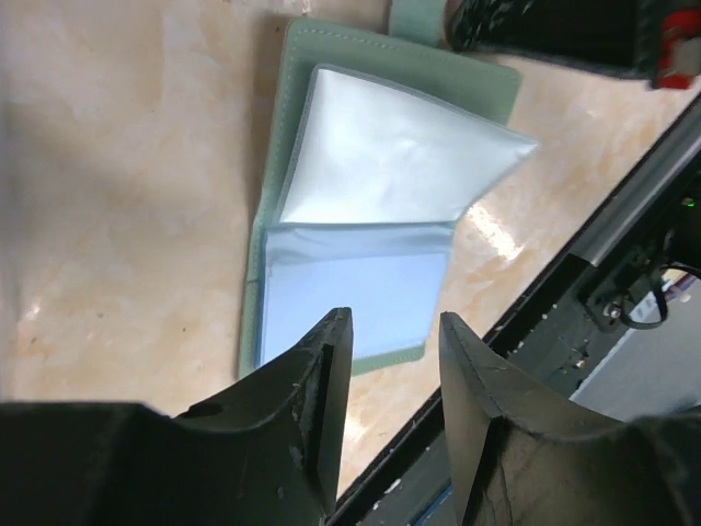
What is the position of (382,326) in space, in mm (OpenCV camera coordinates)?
(17, 31, 235)

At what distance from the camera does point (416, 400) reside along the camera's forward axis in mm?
297

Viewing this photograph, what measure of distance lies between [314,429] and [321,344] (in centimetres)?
2.8

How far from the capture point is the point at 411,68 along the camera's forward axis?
0.591 feet

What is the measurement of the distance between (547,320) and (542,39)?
0.219 metres

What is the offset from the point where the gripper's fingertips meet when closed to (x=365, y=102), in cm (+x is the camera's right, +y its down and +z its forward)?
(-0.8, -7.5, 1.6)

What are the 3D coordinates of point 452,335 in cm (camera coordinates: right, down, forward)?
(2.6, 1.8, 11.6)

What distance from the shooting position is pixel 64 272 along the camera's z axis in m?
0.165

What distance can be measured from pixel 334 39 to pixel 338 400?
0.118m

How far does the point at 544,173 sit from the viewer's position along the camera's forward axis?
0.252 meters

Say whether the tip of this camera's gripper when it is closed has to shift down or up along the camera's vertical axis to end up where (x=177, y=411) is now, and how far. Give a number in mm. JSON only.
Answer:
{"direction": "down", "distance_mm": 46}

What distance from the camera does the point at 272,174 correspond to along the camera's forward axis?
181 mm

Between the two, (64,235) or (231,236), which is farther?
(231,236)

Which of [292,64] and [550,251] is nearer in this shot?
[292,64]

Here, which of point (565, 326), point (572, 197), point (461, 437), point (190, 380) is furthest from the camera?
point (565, 326)

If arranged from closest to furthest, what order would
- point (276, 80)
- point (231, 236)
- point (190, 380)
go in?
point (276, 80), point (231, 236), point (190, 380)

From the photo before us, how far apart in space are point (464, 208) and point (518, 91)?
2.37 inches

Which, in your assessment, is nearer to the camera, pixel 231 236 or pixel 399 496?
pixel 231 236

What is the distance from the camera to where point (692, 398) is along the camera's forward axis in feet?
1.883

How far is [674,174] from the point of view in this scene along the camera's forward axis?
1.000ft

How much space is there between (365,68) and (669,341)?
44.4 cm

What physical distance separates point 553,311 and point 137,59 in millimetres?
286

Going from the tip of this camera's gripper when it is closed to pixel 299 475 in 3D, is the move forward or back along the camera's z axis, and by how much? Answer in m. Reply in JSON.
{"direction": "back", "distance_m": 0.075}

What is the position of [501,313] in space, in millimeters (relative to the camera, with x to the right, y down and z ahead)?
(96, 32, 294)

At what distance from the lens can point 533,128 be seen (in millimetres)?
232

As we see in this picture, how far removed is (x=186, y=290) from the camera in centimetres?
18.9

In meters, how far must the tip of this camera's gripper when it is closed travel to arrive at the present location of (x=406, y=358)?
0.118
